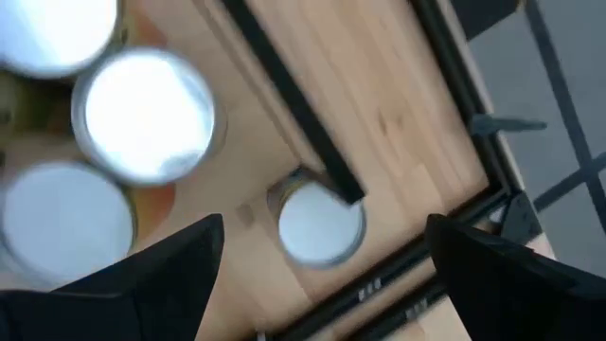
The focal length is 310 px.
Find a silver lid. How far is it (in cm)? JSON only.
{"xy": [144, 119], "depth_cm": 15.8}
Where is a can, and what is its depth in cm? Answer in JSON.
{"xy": [320, 223], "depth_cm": 23.0}
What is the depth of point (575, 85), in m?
1.288
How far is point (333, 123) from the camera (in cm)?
32.0
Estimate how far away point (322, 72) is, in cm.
31.2
